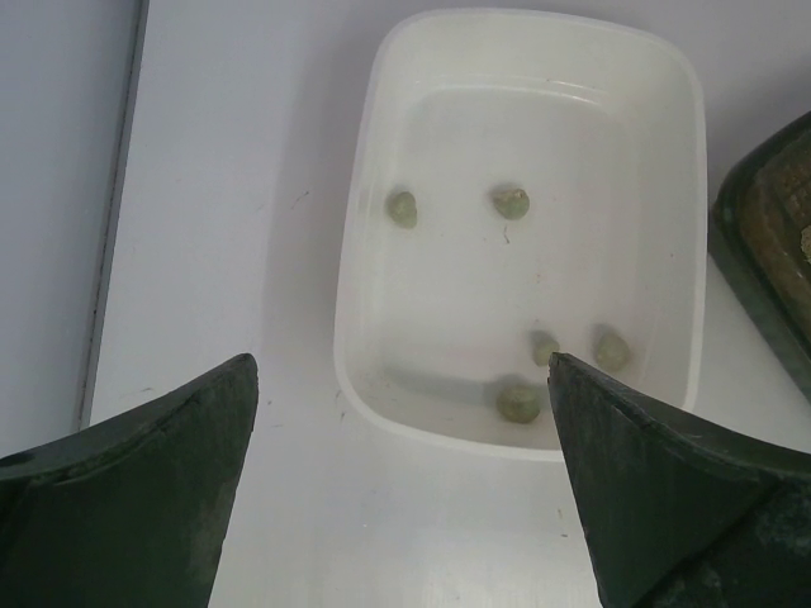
Q1. How far forward is the white tray near (575, 110), measured from the fingertips along where the gripper points, in cm? No need to be exact.
A1. 37 centimetres

Q2. gripper to the white tray near (575, 110): go left or go right?
A2. right

